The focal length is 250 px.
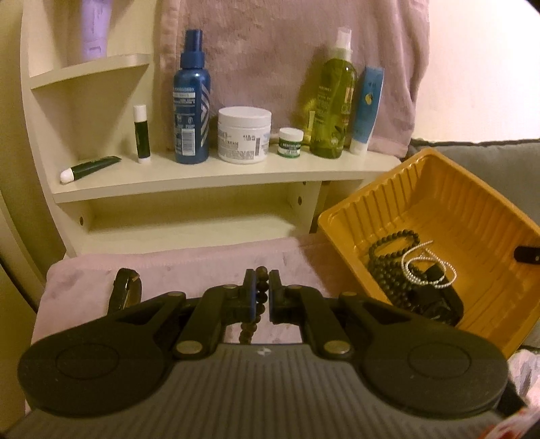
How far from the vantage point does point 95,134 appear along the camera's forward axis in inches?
10.54

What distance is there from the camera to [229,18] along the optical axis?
0.754ft

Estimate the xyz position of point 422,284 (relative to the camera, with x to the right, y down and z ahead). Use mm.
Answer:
(168, 75, 220)

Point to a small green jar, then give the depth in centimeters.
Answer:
(289, 142), 30.3 centimeters

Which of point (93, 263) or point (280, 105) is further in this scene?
point (280, 105)

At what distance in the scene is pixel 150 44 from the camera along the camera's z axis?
229 millimetres

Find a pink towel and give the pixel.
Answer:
(189, 270)

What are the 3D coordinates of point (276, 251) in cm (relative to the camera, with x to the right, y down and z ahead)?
(1.6, 4.7, 30.9)

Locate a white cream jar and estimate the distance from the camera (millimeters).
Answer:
[244,135], 265 millimeters

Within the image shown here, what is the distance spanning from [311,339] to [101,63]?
247 millimetres

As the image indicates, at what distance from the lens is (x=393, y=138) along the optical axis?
394 millimetres

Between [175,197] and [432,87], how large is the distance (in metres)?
0.557

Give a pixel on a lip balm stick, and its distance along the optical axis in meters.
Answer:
(142, 130), 0.250 meters

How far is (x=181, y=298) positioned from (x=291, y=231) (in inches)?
10.99

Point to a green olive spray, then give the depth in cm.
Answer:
[332, 101], 28.5 cm

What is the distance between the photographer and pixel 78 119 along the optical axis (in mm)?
247

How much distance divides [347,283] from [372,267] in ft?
0.118

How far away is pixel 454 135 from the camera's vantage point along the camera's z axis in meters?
0.497

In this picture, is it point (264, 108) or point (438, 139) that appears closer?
point (264, 108)

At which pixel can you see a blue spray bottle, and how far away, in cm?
(191,101), 23.5 cm

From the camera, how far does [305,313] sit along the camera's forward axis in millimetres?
80

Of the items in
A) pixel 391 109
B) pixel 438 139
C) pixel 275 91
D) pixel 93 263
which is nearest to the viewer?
pixel 93 263

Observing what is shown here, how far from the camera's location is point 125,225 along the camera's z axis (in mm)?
327
